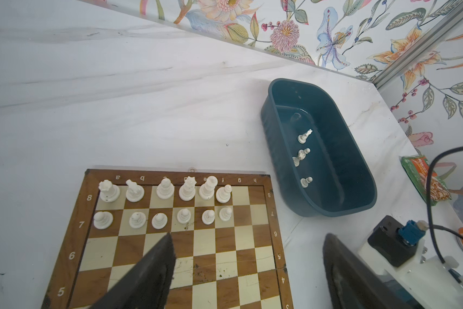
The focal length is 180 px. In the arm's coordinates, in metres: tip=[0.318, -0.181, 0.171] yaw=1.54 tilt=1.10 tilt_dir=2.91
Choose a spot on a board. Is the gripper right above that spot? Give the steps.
Board: pixel (231, 272)
Where the gripper would land: (198, 262)
Error right in the image ~ 0.039 m
Error up in the image ~ -0.009 m
Image right, in the arm's axes = (cos(yaw), sin(yaw)) = (cos(1.54), sin(1.54)) = (0.031, 1.000)
Image up, in the arm's axes = (-sin(yaw), cos(yaw)) = (-1.000, 0.031)
Move = error right * image right + error up * image up = 0.039 * (0.031, 1.000) + (-0.009) * (-1.000, 0.031) = (0.010, 0.039) m
New position = tip + move = (0.318, -0.181) + (0.010, 0.039) = (0.328, -0.142) m
Length of the move = sqrt(0.010**2 + 0.039**2) = 0.040 m
Lined up (within 0.02 m)? 0.040 >= 0.02, so no
